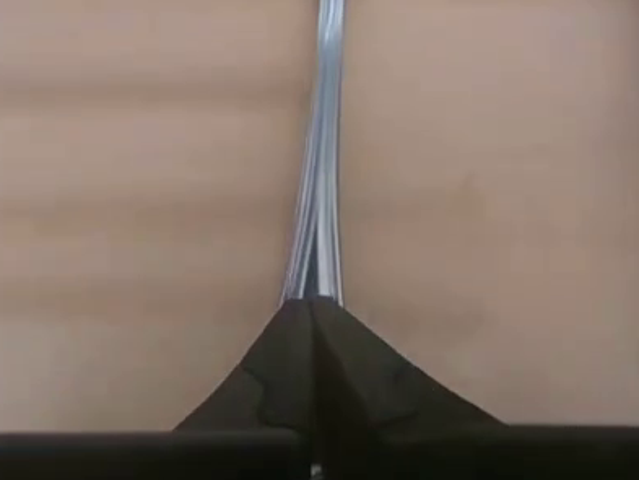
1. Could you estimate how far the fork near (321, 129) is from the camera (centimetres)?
11.5
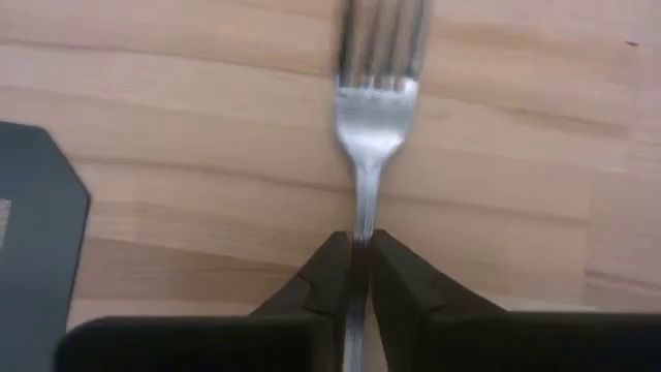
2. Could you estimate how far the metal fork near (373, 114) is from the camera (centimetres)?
10.5
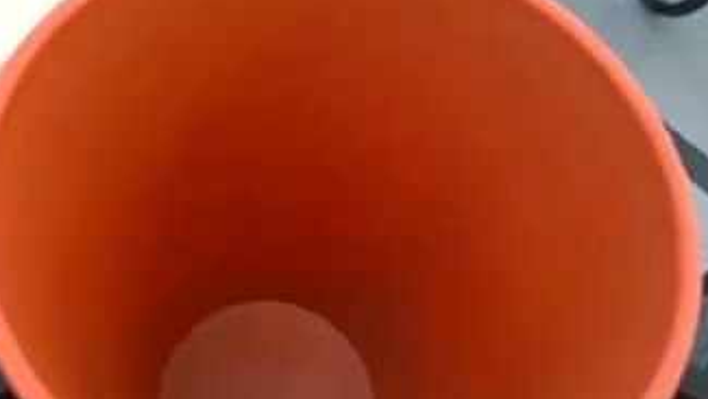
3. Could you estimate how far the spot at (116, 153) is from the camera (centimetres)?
9.2
